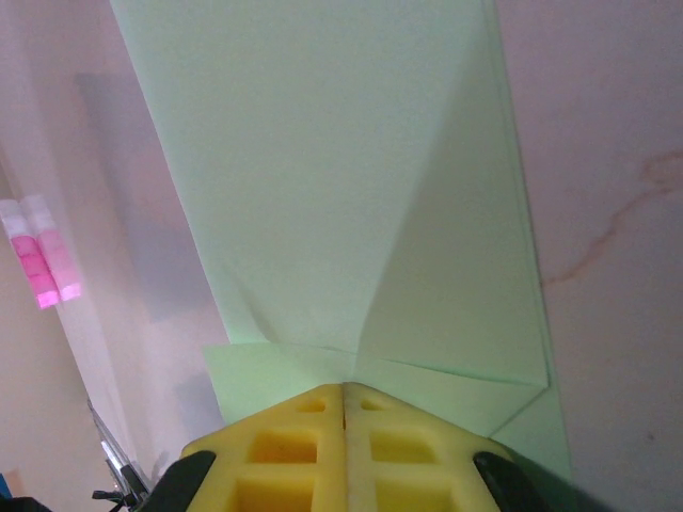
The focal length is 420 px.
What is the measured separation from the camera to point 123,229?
0.197 metres

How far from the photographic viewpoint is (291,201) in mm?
88

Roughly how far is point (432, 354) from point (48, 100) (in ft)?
0.873

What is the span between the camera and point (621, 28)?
41mm

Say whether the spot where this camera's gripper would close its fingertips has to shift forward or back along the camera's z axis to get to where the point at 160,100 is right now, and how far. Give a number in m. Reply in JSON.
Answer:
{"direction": "forward", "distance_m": 0.029}

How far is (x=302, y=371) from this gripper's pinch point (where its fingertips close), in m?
0.017

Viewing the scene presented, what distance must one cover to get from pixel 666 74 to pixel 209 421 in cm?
19.4

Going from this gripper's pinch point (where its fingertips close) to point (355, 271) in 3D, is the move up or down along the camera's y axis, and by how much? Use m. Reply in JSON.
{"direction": "up", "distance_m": 0.031}

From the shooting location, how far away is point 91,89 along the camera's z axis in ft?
0.559

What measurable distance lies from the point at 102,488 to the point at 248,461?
2.608 ft

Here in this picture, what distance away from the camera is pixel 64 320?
22.45 inches

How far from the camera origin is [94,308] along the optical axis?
332 millimetres

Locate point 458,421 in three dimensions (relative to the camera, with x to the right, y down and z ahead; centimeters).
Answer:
(2.1, 2.9, 7.2)

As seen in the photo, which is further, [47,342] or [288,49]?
[47,342]

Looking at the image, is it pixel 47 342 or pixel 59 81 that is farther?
pixel 47 342

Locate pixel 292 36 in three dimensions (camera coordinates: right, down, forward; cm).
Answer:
(-0.8, -3.9, 7.3)

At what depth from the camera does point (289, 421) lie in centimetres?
7.3

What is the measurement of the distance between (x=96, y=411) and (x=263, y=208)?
0.666 m

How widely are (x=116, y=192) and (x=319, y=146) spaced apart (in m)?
0.147

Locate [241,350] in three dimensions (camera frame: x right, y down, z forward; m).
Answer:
(-0.031, 0.030, 0.133)

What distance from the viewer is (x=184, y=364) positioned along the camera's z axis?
18.8 centimetres

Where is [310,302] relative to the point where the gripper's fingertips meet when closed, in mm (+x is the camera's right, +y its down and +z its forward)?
(-8, -23, 1)

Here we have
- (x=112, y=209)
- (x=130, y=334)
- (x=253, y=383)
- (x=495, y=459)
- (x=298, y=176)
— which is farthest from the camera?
(x=130, y=334)

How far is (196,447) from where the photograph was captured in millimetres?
66

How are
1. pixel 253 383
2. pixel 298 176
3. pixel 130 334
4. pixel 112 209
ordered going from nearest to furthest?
1. pixel 298 176
2. pixel 253 383
3. pixel 112 209
4. pixel 130 334

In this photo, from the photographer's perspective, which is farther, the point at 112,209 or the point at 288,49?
the point at 112,209
